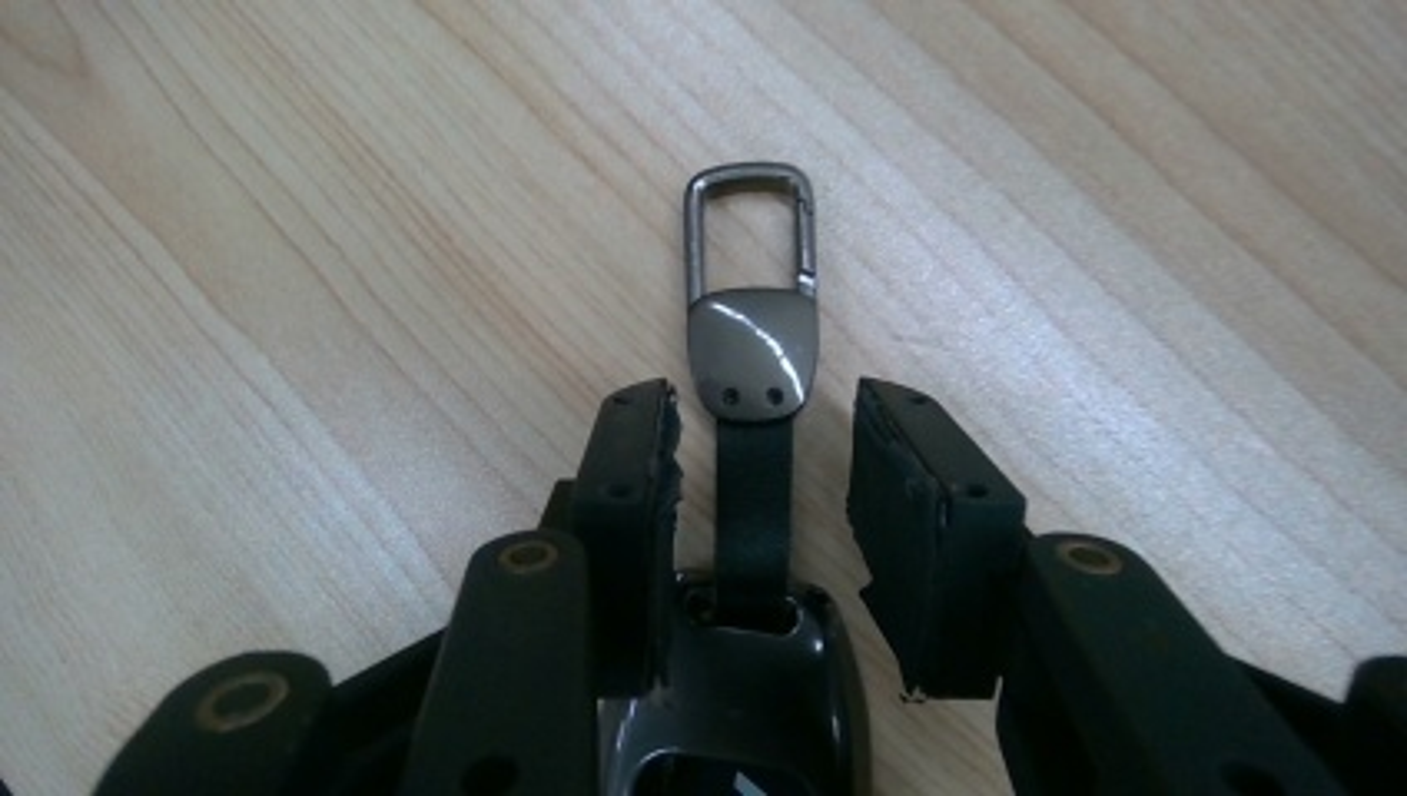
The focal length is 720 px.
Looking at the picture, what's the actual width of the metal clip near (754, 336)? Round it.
I'd say 2 centimetres.
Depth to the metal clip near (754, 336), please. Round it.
Estimated at 11 centimetres.
